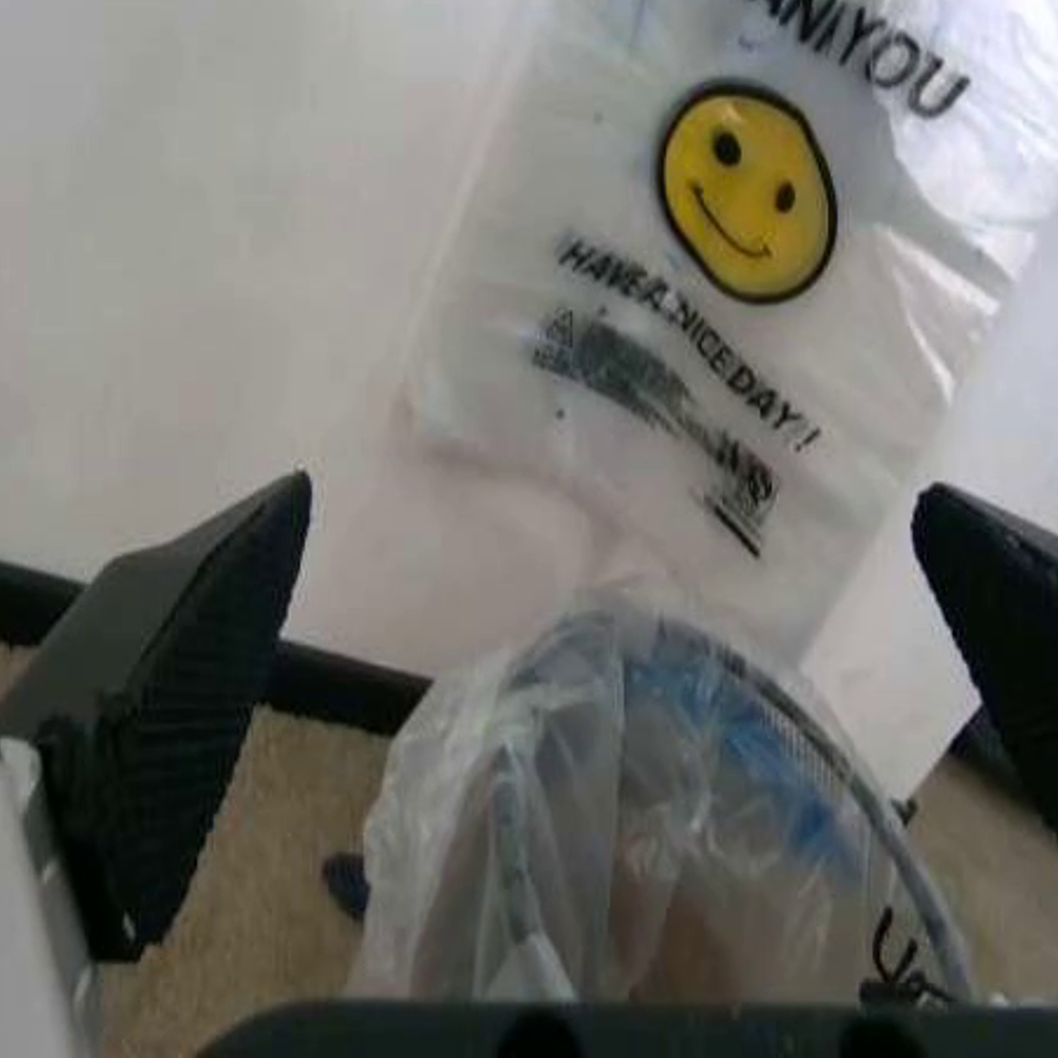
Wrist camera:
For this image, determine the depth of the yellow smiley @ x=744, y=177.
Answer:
46.2 cm
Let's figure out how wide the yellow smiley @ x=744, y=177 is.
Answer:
9.4 cm
